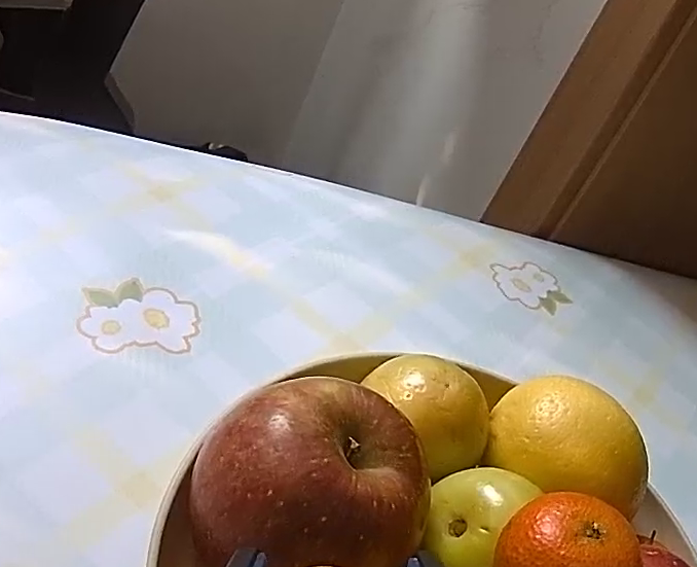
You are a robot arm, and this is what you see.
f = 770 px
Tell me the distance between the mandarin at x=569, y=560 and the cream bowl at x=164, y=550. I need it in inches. ~4 inches
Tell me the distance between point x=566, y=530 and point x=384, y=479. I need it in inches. ~2 inches
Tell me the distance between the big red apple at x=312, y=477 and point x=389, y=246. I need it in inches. ~8 inches
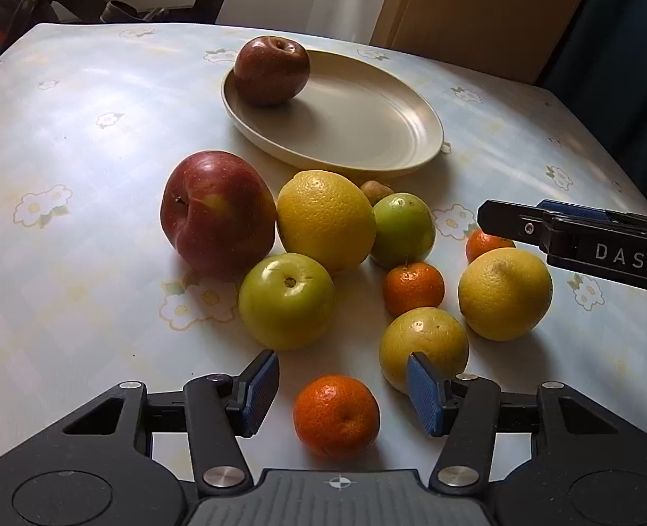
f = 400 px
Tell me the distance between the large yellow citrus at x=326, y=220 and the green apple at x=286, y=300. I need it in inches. ~2 inches
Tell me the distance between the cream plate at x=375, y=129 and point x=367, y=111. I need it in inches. ~1 inch
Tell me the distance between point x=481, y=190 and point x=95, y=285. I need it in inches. ~12 inches
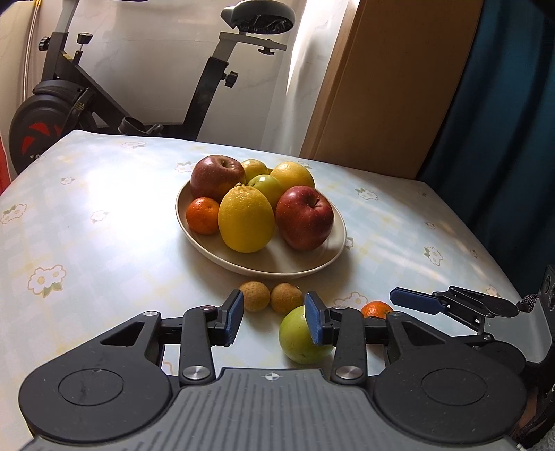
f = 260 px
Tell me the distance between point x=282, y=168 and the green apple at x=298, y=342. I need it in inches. ~9 inches
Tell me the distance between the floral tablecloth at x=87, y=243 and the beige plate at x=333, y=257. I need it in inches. ~10 inches
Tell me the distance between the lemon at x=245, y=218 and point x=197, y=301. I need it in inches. ~3 inches
